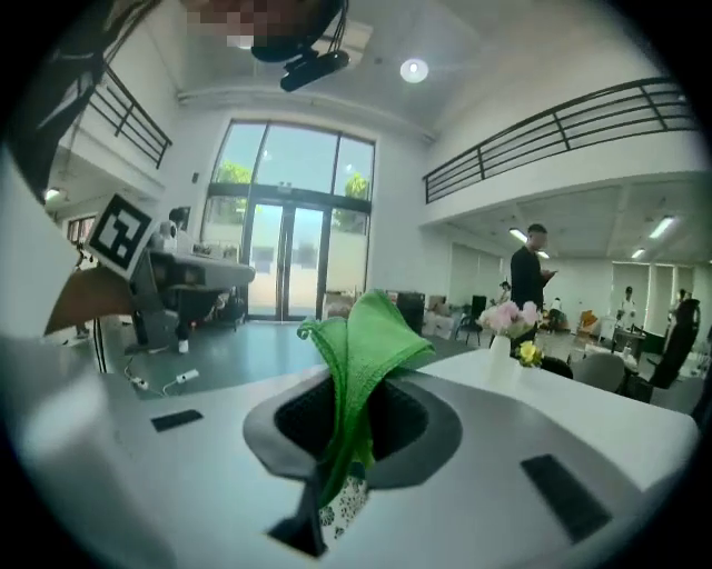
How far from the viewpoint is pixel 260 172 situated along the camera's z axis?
2.68m

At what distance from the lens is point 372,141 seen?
10.702ft

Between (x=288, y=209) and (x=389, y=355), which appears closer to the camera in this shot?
(x=389, y=355)

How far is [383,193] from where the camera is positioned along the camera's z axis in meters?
3.23

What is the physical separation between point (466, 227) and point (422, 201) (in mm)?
1241

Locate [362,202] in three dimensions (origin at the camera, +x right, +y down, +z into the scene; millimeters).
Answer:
(147, -1699, 3373)

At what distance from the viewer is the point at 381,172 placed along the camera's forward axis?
3180mm

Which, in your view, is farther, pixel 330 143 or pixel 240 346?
pixel 330 143

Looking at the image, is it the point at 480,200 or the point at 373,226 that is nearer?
the point at 480,200

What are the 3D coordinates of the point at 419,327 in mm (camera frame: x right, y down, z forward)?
(1145, 796, 2805)

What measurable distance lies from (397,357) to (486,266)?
546.6 cm

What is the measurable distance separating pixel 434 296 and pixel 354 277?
1.92 metres

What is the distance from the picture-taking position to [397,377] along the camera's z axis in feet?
0.27

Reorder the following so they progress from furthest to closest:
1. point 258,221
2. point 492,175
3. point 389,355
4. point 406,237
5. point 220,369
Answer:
point 406,237, point 258,221, point 492,175, point 220,369, point 389,355

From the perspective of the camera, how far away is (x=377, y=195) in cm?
320.8

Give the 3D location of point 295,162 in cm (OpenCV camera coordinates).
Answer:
(-120.0, -240.6, 284.7)

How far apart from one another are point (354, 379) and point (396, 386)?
26 millimetres

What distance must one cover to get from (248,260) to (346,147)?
3195 millimetres

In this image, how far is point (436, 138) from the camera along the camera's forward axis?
9.751 feet

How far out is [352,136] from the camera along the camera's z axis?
10.267ft

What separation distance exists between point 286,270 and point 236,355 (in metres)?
1.75

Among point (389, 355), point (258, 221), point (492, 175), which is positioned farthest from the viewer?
point (258, 221)

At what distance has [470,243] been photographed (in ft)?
12.69
